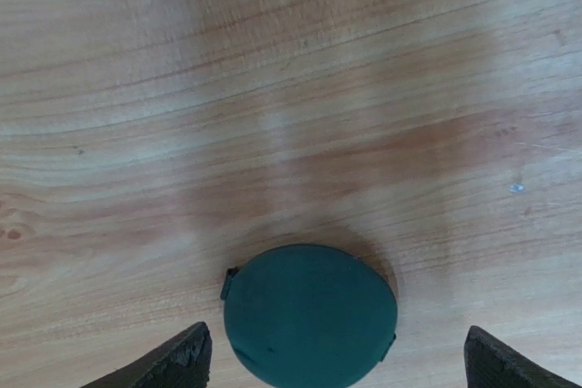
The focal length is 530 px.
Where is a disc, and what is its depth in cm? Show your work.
Pixel: (309, 319)
Edges: (223, 319), (396, 319)
Size in pixels = 396 - 223 = 173 px
True size ≈ 5.2 cm
Distance = focal length × true size / size in pixels = 530 × 5.2 / 173 = 15.9 cm
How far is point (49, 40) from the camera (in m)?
0.125
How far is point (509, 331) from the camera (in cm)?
16.5
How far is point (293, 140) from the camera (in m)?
0.135
